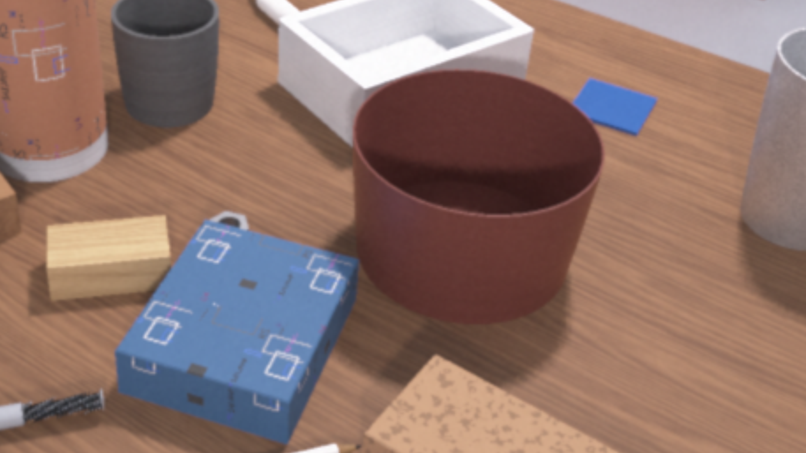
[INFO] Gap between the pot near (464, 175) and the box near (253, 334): 1.2 centimeters
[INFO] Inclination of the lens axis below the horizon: 40 degrees
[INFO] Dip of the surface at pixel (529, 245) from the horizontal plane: 86 degrees
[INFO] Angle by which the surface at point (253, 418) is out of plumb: 0 degrees
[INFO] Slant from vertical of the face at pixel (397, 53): 90 degrees
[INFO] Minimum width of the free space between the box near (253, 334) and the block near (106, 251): 0.7 centimeters
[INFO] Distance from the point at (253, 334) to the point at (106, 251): 9.7 centimeters
